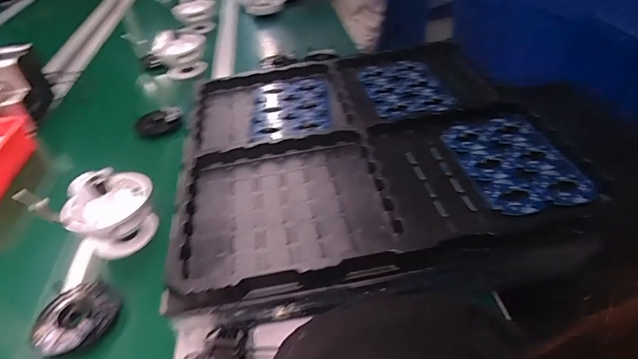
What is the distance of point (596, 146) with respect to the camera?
40.34 inches

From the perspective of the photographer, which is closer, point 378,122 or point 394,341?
point 394,341

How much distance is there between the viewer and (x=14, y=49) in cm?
95.2

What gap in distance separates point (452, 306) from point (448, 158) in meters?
0.237

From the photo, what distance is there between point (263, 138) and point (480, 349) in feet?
1.453

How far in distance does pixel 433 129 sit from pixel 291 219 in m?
0.283

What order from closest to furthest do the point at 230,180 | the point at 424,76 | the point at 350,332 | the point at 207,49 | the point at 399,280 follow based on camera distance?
1. the point at 350,332
2. the point at 399,280
3. the point at 230,180
4. the point at 424,76
5. the point at 207,49

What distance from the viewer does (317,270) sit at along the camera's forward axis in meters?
0.460

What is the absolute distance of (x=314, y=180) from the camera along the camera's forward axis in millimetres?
620

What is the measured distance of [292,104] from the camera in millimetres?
784

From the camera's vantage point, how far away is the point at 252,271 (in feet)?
1.523

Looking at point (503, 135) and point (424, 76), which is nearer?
point (503, 135)

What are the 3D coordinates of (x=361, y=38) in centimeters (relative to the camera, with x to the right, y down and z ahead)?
(16.0, -53.8, 161.0)

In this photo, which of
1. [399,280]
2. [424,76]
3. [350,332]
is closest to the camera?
[350,332]

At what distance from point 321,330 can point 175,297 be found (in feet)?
0.541

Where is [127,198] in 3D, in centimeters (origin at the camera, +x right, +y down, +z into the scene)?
(-29.0, 3.0, 64.1)

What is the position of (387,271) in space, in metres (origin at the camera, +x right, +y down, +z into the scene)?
(0.077, 0.104, 0.476)

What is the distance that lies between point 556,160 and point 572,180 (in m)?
0.043

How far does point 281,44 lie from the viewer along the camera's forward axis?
151.9 cm

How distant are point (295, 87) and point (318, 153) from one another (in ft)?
0.705

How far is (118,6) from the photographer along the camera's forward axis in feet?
6.050

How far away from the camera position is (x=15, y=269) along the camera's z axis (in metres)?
0.825

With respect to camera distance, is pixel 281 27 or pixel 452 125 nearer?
pixel 452 125
